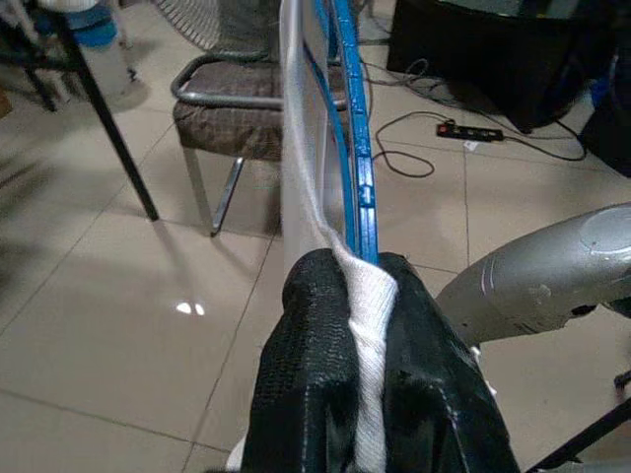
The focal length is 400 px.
Judging from the image, how far is the spot at (464,358) from the beige tiled floor at (117,324) (meters)? Return JSON. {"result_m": 0.979}
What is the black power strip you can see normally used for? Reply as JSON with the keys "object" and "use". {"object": "power strip", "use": "plugging several electrical devices into one outlet"}
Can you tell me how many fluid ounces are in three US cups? Three US cups are 24 US fluid ounces.
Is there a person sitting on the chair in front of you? No, it's empty.
Need depth of the spot at (66,282) from the camera. (Unit: meters) Return JSON. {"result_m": 0.954}
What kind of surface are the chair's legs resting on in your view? A shiny tiled floor
Of the spot at (464,358) and the spot at (232,130), which sits deeper in the scene? Return JSON. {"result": "spot at (232,130)"}
